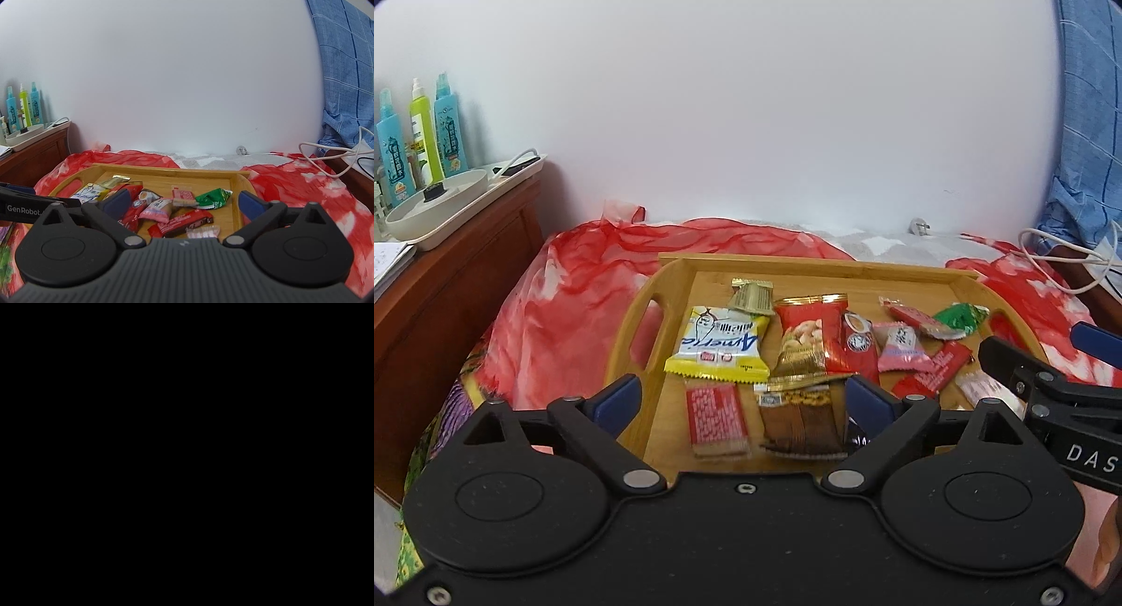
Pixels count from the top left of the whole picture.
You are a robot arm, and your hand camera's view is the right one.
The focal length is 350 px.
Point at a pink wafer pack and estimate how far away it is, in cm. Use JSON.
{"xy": [718, 422], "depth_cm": 21.2}
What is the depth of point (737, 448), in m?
0.197
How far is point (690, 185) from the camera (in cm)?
53.2
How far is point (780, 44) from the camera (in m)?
0.399
